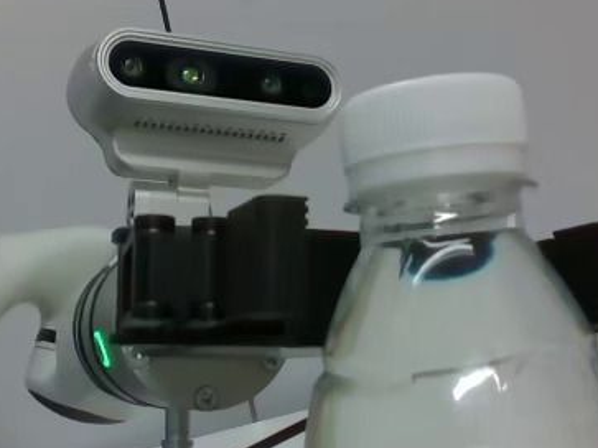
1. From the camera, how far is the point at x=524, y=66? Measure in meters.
0.781
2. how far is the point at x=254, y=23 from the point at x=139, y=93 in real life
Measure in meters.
0.458
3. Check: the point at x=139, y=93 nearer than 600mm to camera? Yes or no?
Yes
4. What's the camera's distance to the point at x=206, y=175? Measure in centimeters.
34.0
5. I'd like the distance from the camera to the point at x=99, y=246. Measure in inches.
17.2
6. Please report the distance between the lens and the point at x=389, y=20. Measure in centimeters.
75.9
